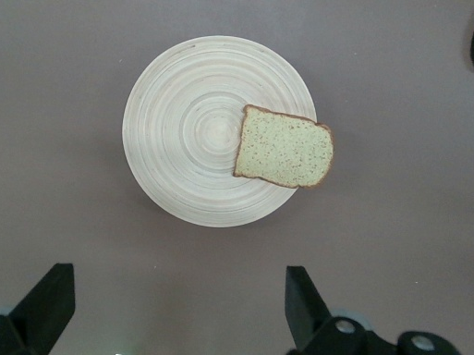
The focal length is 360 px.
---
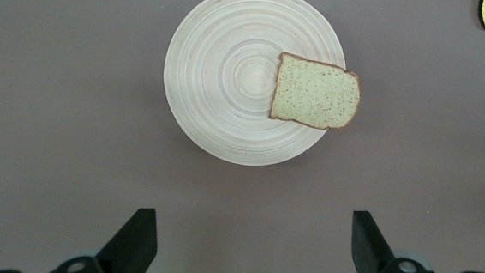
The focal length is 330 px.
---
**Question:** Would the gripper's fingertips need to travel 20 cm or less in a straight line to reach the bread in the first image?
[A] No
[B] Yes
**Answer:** A

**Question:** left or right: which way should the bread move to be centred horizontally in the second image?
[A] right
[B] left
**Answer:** B

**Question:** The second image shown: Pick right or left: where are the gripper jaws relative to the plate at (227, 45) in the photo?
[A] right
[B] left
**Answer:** A

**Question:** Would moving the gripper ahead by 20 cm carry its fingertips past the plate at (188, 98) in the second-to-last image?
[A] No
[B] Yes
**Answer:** A

